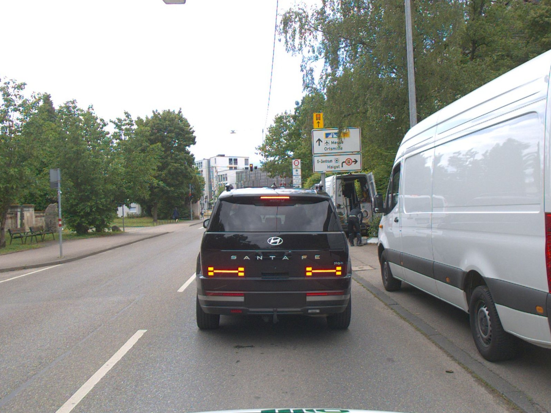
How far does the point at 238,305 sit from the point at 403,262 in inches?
134

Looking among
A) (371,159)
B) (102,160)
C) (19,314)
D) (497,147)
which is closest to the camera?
(497,147)

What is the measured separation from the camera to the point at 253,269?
5985 millimetres

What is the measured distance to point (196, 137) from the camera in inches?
2362

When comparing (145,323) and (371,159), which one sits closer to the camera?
(145,323)

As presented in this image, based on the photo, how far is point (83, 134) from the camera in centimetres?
3261

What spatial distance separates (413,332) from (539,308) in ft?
8.13

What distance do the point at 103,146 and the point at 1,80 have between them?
13.5 m

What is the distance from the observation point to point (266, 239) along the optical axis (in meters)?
6.00

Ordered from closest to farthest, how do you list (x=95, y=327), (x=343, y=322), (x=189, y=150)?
(x=343, y=322) < (x=95, y=327) < (x=189, y=150)

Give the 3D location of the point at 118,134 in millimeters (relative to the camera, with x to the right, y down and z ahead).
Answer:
(-9146, -4011, 32451)

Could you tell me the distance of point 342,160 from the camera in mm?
22929

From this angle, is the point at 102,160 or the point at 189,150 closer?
the point at 102,160

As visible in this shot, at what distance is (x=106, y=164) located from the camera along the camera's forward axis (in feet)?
115

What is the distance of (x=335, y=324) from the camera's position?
6.31 m

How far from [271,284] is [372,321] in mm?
1998

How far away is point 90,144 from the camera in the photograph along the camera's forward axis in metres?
31.6

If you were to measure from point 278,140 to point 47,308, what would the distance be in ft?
178

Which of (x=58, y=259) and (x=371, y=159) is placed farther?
(x=371, y=159)

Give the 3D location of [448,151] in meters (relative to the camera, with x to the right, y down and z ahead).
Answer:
(2.01, -0.61, 6.47)

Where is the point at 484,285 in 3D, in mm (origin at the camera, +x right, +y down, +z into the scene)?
(2188, 790, 5836)

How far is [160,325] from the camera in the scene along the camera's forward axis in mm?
7036

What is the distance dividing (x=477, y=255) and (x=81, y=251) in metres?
19.4
